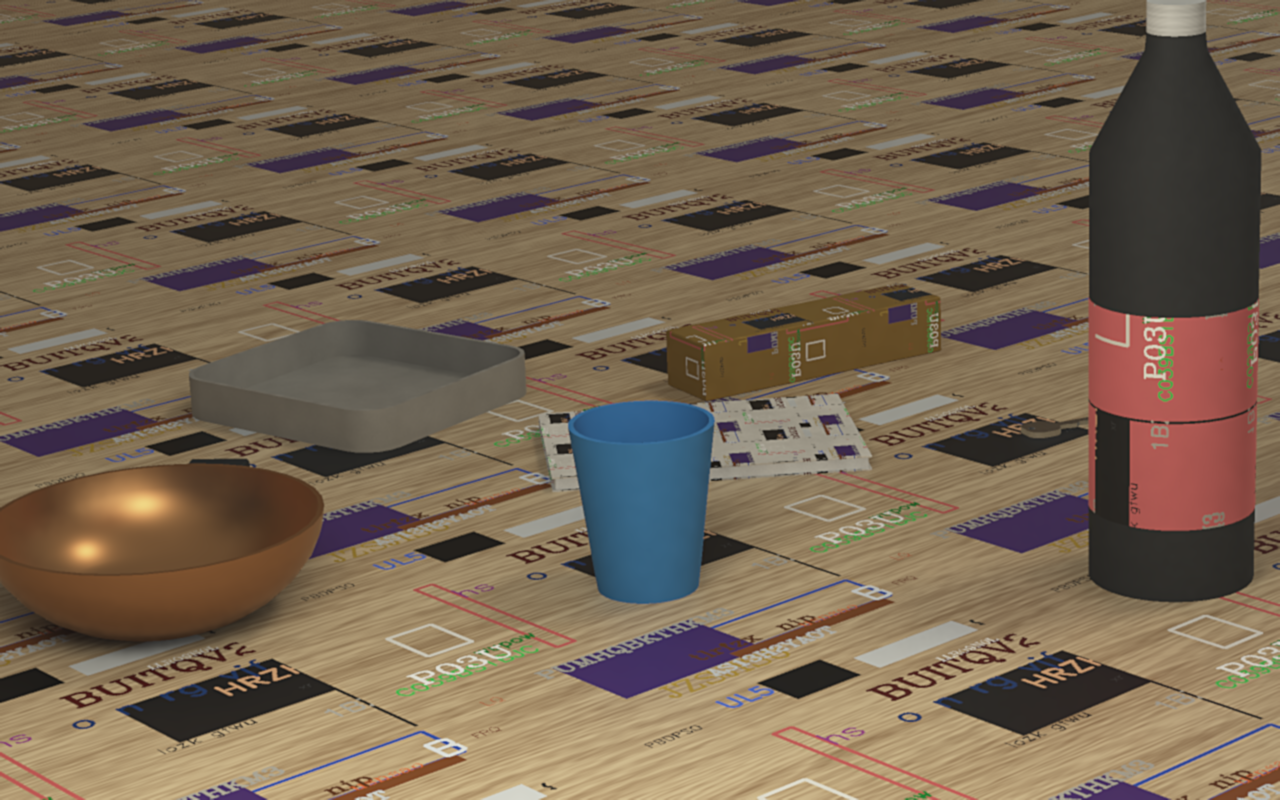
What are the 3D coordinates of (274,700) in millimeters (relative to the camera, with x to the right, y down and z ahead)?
(-183, 150, 1517)

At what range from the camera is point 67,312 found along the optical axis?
89.07 inches

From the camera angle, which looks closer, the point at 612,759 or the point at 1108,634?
the point at 612,759

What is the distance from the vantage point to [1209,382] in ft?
5.123

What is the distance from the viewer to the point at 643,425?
1662mm

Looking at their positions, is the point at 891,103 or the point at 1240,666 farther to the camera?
the point at 891,103

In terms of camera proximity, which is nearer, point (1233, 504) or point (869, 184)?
point (1233, 504)

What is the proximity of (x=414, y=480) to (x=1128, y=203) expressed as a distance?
1.677 ft

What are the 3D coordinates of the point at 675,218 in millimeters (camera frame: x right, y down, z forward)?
(29, -148, 2469)

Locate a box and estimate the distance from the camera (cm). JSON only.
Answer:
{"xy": [803, 341], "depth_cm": 200.5}

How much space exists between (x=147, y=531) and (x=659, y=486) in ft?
1.004

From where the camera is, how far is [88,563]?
5.510 feet

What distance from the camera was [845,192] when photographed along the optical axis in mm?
2533

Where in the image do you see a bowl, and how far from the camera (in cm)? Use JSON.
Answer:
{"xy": [154, 539], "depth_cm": 170.0}

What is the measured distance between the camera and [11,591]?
5.196ft

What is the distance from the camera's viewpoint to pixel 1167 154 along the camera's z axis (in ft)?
5.022

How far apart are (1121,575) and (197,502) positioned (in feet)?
1.691

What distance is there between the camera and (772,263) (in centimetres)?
231.6

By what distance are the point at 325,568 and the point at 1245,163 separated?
1.813 feet
